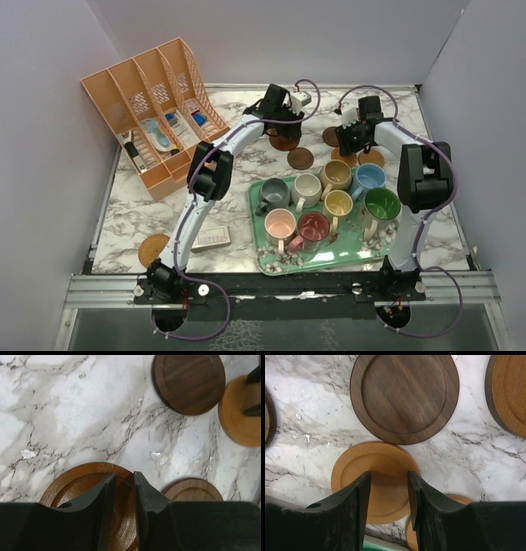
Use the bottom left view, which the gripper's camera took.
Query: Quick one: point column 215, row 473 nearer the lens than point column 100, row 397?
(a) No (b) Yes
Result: a
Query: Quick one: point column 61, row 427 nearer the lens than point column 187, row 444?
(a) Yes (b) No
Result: a
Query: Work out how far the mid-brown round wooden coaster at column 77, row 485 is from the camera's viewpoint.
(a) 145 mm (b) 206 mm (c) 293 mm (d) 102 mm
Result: a
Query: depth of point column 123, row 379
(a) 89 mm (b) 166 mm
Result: b
